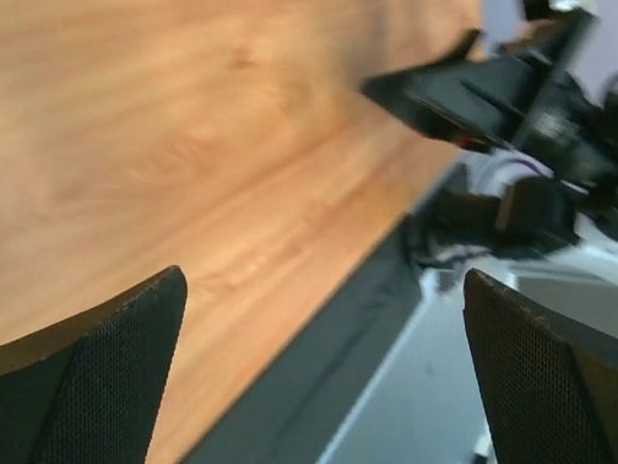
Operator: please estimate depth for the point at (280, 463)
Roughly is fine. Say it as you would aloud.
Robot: thirty-six centimetres
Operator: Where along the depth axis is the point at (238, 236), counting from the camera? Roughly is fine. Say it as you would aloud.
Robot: thirty-one centimetres
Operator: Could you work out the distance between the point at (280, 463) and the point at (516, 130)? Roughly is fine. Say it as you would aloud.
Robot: twenty-nine centimetres
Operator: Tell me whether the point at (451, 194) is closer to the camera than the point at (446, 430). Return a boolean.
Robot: true
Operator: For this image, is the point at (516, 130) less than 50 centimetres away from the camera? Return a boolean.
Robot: true
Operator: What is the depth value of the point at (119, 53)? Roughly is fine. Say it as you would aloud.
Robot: twenty-three centimetres
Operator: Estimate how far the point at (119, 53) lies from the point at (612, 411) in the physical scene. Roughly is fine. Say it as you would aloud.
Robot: twenty-four centimetres
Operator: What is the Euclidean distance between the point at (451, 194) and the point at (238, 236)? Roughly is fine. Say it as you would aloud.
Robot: thirty-three centimetres
